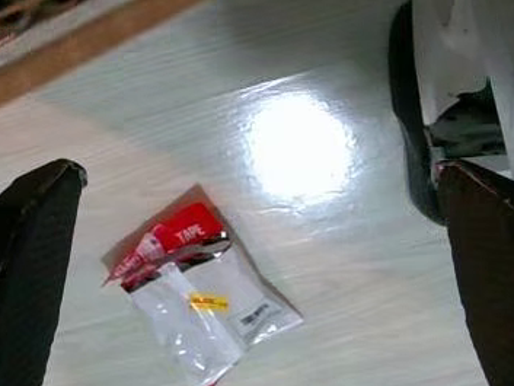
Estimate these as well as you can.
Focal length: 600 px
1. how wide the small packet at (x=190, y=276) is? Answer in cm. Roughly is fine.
11 centimeters
